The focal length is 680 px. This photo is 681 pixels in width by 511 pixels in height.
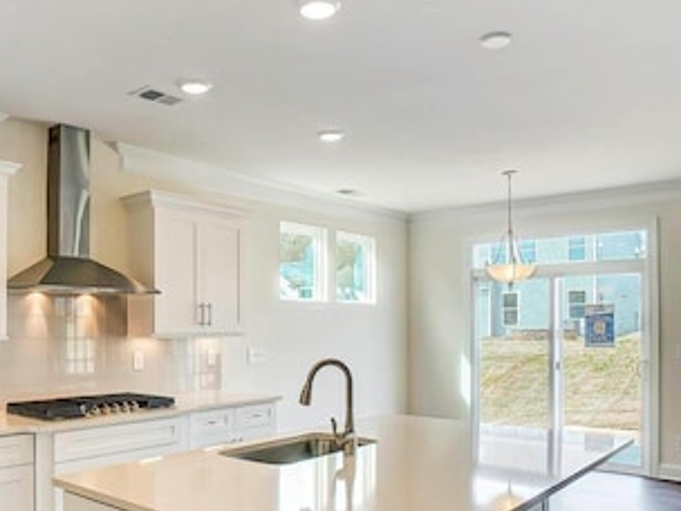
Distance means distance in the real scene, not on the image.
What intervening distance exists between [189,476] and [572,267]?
5.32m

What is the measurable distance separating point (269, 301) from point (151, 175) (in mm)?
1576

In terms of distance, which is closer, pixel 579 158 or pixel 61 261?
pixel 61 261

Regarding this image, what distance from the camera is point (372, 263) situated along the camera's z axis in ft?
23.7

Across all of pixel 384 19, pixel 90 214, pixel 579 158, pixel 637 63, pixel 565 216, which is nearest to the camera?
pixel 384 19

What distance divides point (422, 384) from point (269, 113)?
14.3ft

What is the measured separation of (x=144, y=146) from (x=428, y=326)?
3960 mm

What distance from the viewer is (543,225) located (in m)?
6.89

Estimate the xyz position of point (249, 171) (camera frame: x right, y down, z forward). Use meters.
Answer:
(-0.74, -0.66, 5.46)

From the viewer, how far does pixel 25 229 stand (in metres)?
4.02

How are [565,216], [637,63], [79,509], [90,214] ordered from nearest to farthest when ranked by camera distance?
[79,509] < [637,63] < [90,214] < [565,216]

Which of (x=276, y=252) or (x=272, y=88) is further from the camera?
(x=276, y=252)

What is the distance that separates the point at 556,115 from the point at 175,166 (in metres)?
2.62

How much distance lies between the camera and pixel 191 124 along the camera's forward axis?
4.22 m

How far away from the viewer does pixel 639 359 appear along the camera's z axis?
20.7 feet

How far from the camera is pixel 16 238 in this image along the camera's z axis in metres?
3.97

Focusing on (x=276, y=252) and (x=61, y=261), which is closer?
(x=61, y=261)

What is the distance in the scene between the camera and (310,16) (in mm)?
2823

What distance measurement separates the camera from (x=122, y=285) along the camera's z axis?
4057mm

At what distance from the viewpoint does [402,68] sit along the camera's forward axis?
11.2 feet

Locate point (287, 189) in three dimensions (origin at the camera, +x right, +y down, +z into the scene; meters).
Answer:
(-0.49, -0.56, 6.04)

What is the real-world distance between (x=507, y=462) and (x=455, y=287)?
195 inches

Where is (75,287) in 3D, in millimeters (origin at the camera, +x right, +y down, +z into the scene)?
(-1543, 190, 3791)
